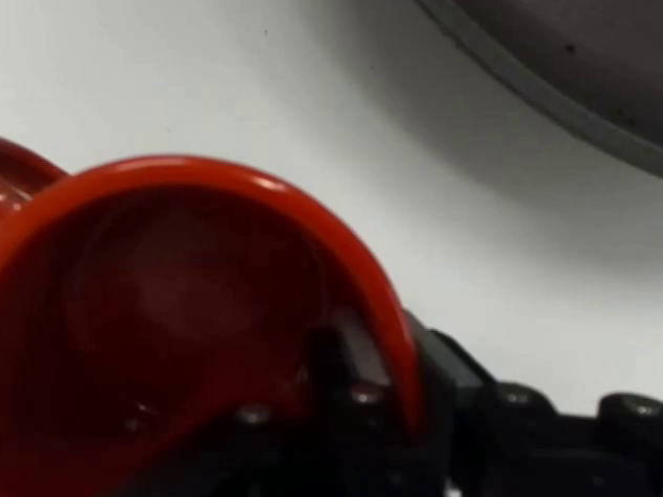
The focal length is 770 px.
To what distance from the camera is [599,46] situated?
0.790 ft

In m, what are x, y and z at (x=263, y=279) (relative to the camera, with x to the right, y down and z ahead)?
(-0.018, 0.008, 0.195)

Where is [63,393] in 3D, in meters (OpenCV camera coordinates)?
(-0.066, 0.035, 0.180)

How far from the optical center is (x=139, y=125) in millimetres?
221

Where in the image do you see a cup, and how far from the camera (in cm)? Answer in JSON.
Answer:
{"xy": [180, 275], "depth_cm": 19.3}

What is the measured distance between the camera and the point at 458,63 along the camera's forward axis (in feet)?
0.772

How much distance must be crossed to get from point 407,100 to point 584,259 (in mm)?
72

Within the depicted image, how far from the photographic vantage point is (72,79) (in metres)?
0.217

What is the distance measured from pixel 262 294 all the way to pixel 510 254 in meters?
0.084

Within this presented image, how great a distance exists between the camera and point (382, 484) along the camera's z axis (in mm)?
98

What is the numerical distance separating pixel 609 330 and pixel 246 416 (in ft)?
0.529

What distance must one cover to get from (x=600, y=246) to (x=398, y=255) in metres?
0.062

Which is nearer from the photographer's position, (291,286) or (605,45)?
(291,286)

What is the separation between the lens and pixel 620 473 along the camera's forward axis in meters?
0.106

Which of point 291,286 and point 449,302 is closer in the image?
point 291,286

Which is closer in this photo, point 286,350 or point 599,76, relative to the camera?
point 286,350

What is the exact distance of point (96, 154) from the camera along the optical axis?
0.219 metres

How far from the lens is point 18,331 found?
6.46 inches
